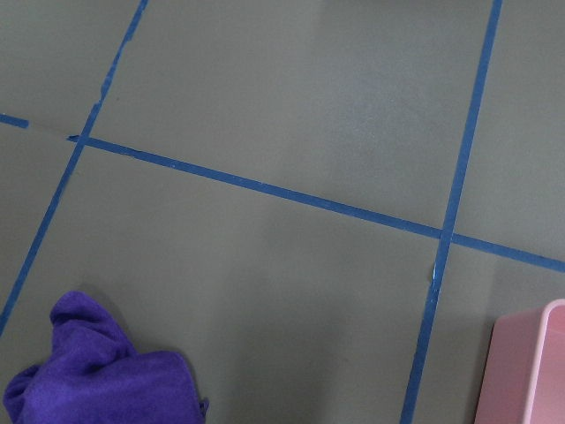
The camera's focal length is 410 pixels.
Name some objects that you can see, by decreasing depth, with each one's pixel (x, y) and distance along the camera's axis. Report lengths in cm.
purple cloth: [93, 374]; 34.1 cm
pink plastic bin: [523, 382]; 27.9 cm

